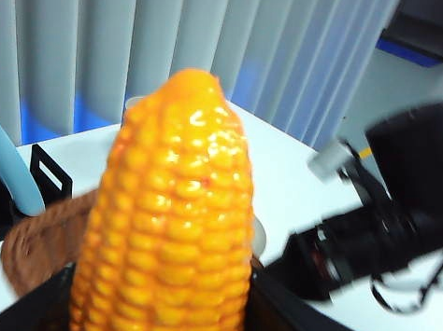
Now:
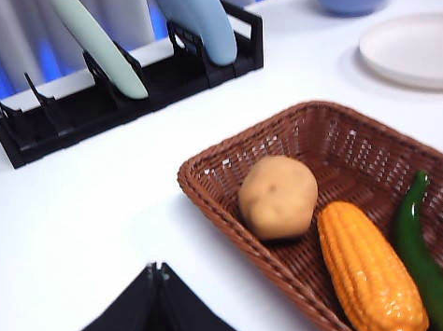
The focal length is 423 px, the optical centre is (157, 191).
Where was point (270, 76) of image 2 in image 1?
hidden
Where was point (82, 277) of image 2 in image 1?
out of view
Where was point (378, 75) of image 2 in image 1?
hidden
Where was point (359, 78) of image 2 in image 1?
hidden
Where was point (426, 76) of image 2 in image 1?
hidden
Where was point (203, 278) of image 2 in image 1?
out of view
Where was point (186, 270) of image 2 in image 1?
out of view
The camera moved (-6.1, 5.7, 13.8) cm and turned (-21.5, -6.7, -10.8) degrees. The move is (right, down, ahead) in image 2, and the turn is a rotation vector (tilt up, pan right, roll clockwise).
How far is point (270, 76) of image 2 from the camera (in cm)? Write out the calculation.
Same point in image 1: hidden, so can't triangulate
Depth by eye ≈ 62.0 cm
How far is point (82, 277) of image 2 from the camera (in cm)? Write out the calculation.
Same point in image 1: out of view, so can't triangulate
Depth by eye ≈ 40.4 cm
